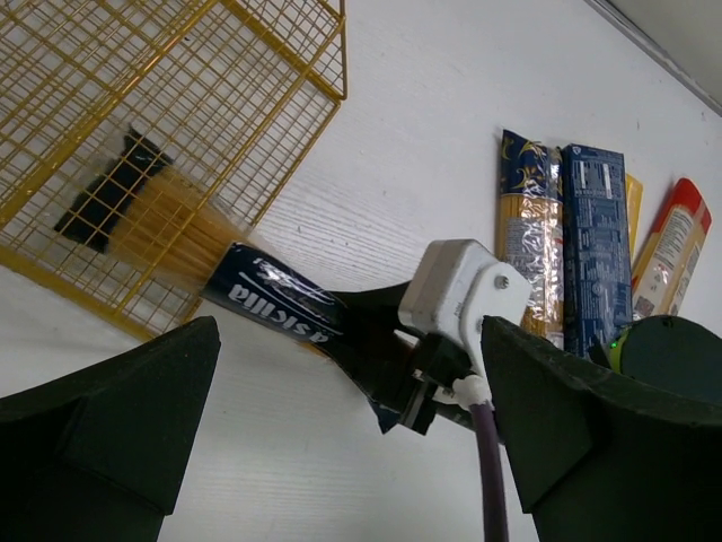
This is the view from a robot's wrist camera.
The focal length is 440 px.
Where's the yellow pasta pack at pixel (271, 299) relative to the claw, left or right? left
How far does the hand have to reach forward to get level with the yellow pasta pack at pixel (271, 299)? [millimetres] 77 millimeters
